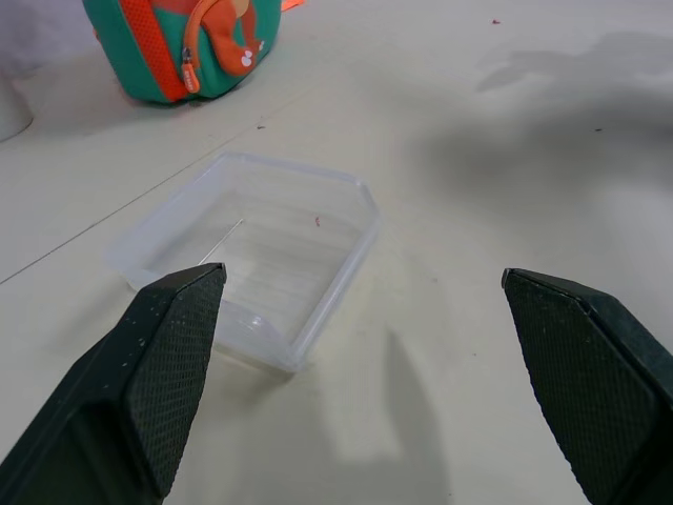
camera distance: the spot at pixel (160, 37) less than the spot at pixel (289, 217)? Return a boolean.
false
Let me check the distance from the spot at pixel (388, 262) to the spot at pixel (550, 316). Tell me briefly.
They're about 5.5 inches apart.
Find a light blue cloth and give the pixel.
I can't answer that: there isn't a light blue cloth in the photo.
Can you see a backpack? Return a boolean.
true
